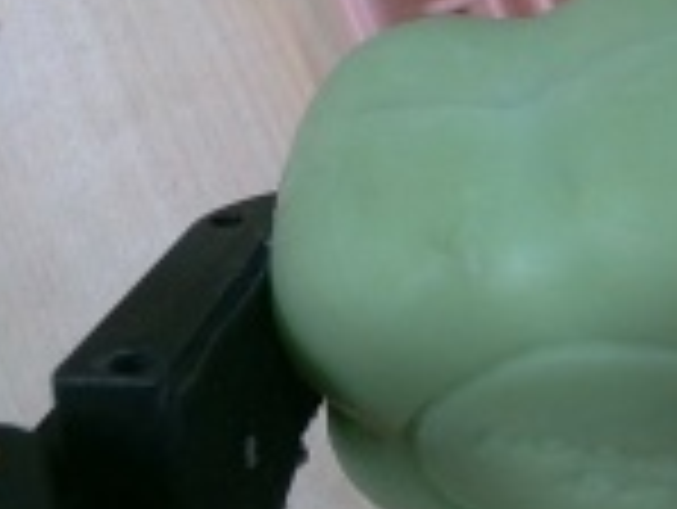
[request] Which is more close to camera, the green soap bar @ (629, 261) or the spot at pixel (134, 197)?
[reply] The green soap bar @ (629, 261)
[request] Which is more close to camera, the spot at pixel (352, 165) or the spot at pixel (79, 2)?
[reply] The spot at pixel (352, 165)
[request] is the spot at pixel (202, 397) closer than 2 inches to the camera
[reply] No
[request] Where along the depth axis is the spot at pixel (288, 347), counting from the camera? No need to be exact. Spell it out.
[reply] Three inches
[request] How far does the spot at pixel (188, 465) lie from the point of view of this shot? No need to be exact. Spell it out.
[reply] Three inches
